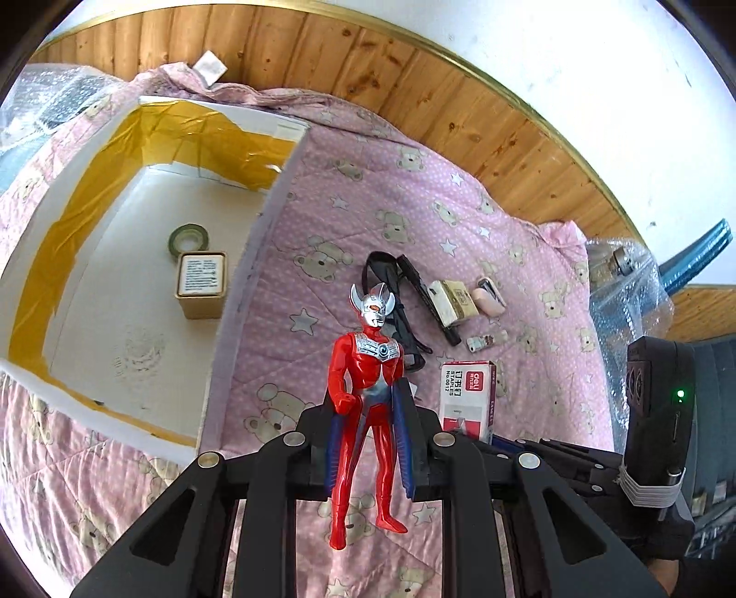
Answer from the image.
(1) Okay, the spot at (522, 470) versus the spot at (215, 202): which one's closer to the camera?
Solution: In the comparison between the spot at (522, 470) and the spot at (215, 202), the closer to the camera is the spot at (522, 470).
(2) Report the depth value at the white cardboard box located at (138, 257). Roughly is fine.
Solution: The white cardboard box located at (138, 257) sits 9 inches from the camera.
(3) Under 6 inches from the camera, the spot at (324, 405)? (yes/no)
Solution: yes
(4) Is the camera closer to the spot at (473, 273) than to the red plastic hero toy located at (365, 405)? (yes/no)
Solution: no
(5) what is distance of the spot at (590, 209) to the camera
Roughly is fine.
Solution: Looking through the camera, the spot at (590, 209) is about 19 inches away.
